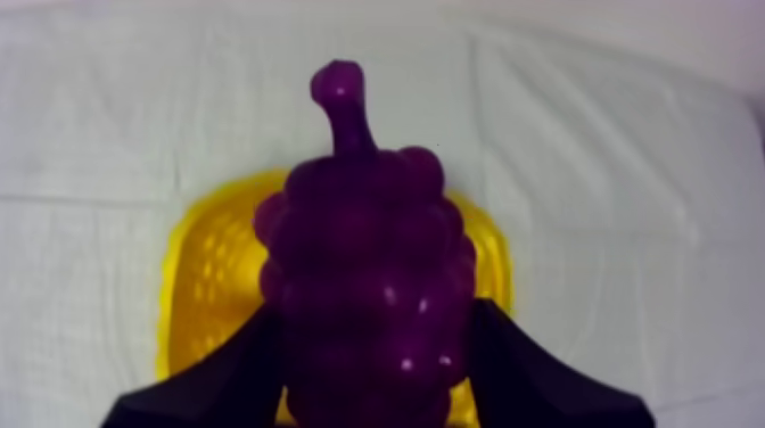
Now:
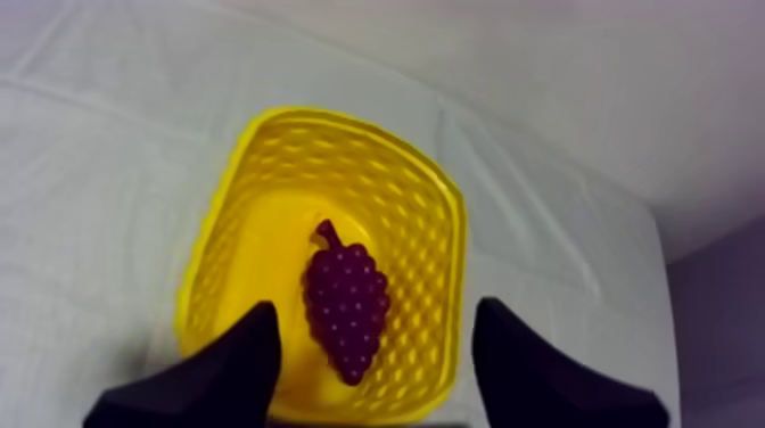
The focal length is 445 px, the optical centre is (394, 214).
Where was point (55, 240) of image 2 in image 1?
[64, 369]
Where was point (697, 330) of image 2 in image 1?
out of view
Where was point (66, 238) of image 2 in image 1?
[73, 363]
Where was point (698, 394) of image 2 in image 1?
out of view
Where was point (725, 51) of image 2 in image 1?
out of view
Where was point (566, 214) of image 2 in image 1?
[651, 140]
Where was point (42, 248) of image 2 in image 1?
[57, 380]
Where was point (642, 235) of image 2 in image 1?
[741, 138]
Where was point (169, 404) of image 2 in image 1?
on the gripper
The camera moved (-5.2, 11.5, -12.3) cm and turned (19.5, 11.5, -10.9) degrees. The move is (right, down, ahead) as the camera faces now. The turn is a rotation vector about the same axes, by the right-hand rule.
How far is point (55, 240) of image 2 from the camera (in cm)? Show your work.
Same point in image 1: (64, 369)
Lens distortion: too large to triangulate
Estimated depth ≈ 27.8 cm
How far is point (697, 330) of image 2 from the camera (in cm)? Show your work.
Same point in image 1: out of view, so can't triangulate
Estimated depth ≈ 75.0 cm
